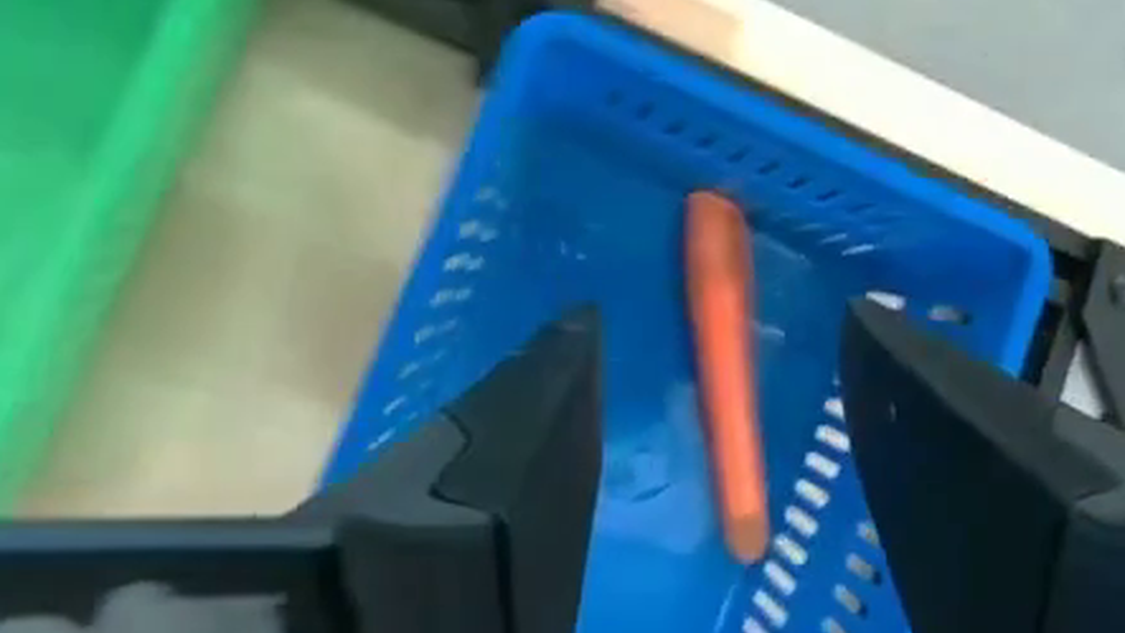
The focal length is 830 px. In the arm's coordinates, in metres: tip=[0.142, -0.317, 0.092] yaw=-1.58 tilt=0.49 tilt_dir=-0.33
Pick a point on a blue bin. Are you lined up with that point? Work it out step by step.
Blue bin: pixel (610, 186)
Where the gripper would land: (638, 315)
Error right in the picture ≈ -0.007 m
Error up in the picture ≈ 0.031 m
Picture right, in the arm's axes = (cos(yaw), sin(yaw)) = (cos(-1.58), sin(-1.58)) = (-0.009, -1.000)
Picture up, in the arm's axes = (-sin(yaw), cos(yaw)) = (1.000, -0.009)
Move = error right × picture right + error up × picture up = -0.007 × (-0.009, -1.000) + 0.031 × (1.000, -0.009) = (0.031, 0.007) m
New position = tip + move = (0.142, -0.317) + (0.031, 0.007) = (0.173, -0.310) m
Length of the move = √(0.031² + 0.007²) = 0.032 m
Lined up (within 0.02 m)? 0.032 ≥ 0.02, so no
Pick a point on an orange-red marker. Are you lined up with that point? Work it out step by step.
Orange-red marker: pixel (722, 362)
Where the gripper would land: (638, 315)
Error right in the picture ≈ 0.018 m
Error up in the picture ≈ -0.011 m
Picture right, in the arm's axes = (cos(yaw), sin(yaw)) = (cos(-1.58), sin(-1.58)) = (-0.009, -1.000)
Picture up, in the arm's axes = (-sin(yaw), cos(yaw)) = (1.000, -0.009)
Move = error right × picture right + error up × picture up = 0.018 × (-0.009, -1.000) + (-0.011) × (1.000, -0.009) = (-0.011, -0.018) m
New position = tip + move = (0.142, -0.317) + (-0.011, -0.018) = (0.131, -0.335) m
Length of the move = √((-0.011)² + (-0.018)²) = 0.021 m
Lined up (within 0.02 m)? 0.021 ≥ 0.02, so no
